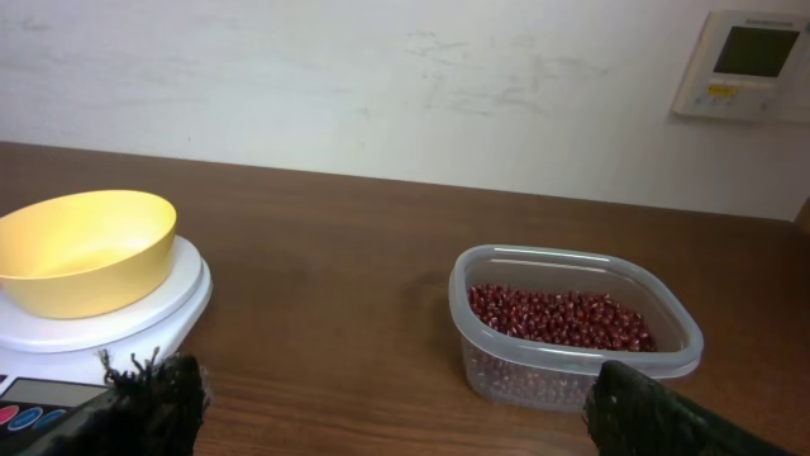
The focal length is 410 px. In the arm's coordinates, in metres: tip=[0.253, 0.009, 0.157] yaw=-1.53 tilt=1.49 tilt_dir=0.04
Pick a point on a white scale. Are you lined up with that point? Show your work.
White scale: pixel (152, 310)
Spot straight below the gripper: below the image
Error right in the image ≈ -0.172 m
Error up in the image ≈ 0.159 m
Image right, in the arm's axes = (cos(yaw), sin(yaw)) = (cos(-1.53), sin(-1.53)) = (0.041, -0.999)
Image up, in the arm's axes = (-sin(yaw), cos(yaw)) = (0.999, 0.041)
Move = error right * image right + error up * image up = -0.172 * (0.041, -0.999) + 0.159 * (0.999, 0.041) = (0.152, 0.178) m
Goal = tip + move = (0.253, 0.009) + (0.152, 0.178) = (0.405, 0.187) m
Distance to move = sqrt(0.152^2 + 0.178^2) = 0.234 m
Lined up (within 0.02 m)? 0.234 >= 0.02, so no
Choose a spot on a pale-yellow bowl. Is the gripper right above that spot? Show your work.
Pale-yellow bowl: pixel (82, 253)
Spot straight below the gripper: below the image
Error right in the image ≈ -0.255 m
Error up in the image ≈ 0.212 m
Image right, in the arm's axes = (cos(yaw), sin(yaw)) = (cos(-1.53), sin(-1.53)) = (0.041, -0.999)
Image up, in the arm's axes = (-sin(yaw), cos(yaw)) = (0.999, 0.041)
Move = error right * image right + error up * image up = -0.255 * (0.041, -0.999) + 0.212 * (0.999, 0.041) = (0.201, 0.263) m
Goal = tip + move = (0.253, 0.009) + (0.201, 0.263) = (0.454, 0.272) m
Distance to move = sqrt(0.201^2 + 0.263^2) = 0.331 m
Lined up (within 0.02 m)? 0.331 >= 0.02, so no
